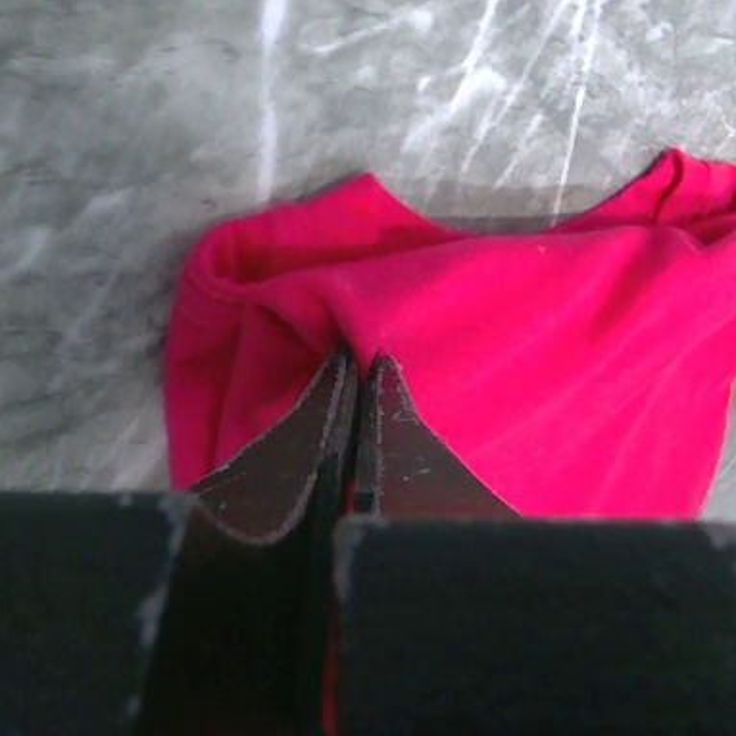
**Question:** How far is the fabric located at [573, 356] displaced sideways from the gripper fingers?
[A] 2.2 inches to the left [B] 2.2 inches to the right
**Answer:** [B] 2.2 inches to the right

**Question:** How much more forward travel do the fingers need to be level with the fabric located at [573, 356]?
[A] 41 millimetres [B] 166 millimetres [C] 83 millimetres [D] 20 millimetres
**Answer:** [A] 41 millimetres

